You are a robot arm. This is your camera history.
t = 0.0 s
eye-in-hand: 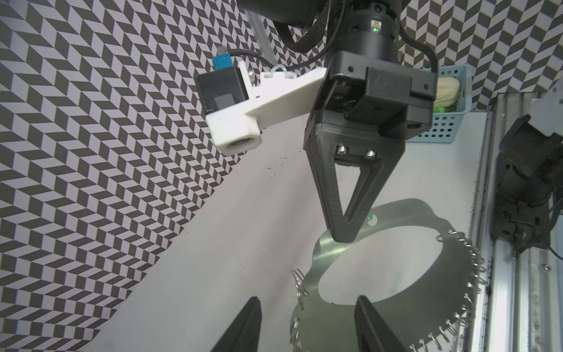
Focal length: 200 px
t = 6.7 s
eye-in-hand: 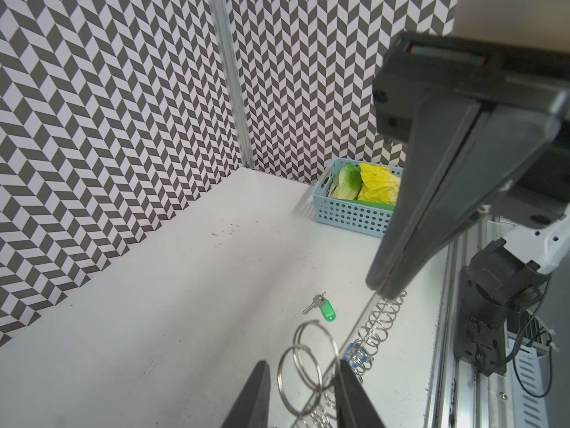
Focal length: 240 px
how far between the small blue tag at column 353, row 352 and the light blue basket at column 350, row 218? Around 281 mm.
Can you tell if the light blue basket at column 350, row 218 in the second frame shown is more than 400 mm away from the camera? Yes.
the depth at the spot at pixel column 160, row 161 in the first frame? Around 515 mm.
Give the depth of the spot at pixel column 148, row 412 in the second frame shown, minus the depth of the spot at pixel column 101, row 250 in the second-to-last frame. -120 mm.
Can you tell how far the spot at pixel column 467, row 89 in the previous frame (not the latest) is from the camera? Around 426 mm.
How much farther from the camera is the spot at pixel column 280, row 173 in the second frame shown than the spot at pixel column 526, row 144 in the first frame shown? 581 mm.
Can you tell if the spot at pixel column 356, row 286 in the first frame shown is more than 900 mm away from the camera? No.
